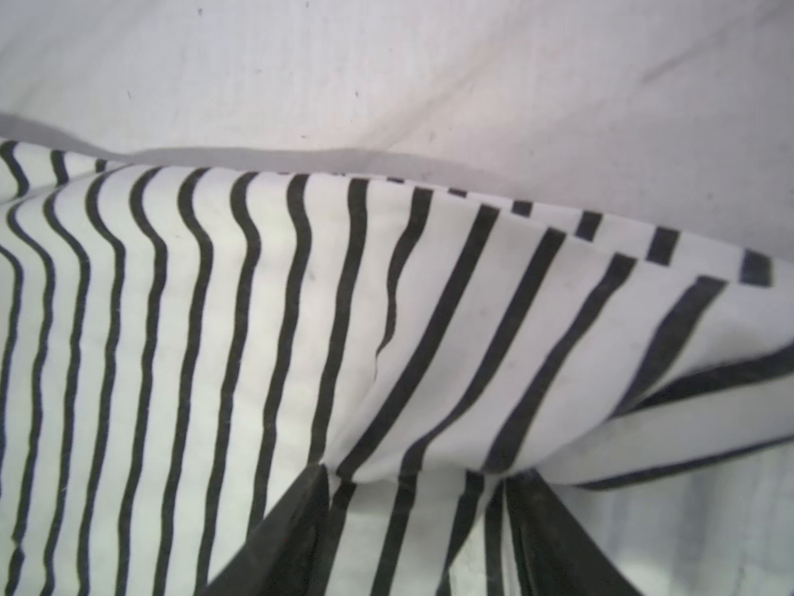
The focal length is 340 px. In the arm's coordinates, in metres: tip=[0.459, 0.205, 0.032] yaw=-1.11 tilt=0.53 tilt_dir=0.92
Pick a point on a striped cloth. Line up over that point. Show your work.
Striped cloth: at (207, 330)
Where the gripper would land: (411, 480)
Offset right in the picture: about -0.075 m
Offset up in the picture: about 0.038 m
Picture right, in the arm's axes = (cos(yaw), sin(yaw)) = (cos(-1.11), sin(-1.11)) = (0.445, -0.896)
Picture up, in the arm's axes = (-sin(yaw), cos(yaw)) = (0.896, 0.445)
Move = offset right * picture right + offset up * picture up = -0.075 * (0.445, -0.896) + 0.038 * (0.896, 0.445) = (0.001, 0.084) m
Goal = tip + move = (0.459, 0.205) + (0.001, 0.084) = (0.460, 0.289) m
Distance to move = sqrt(0.001^2 + 0.084^2) = 0.084 m
Lined up already (within 0.02 m)? 0.084 >= 0.02, so no
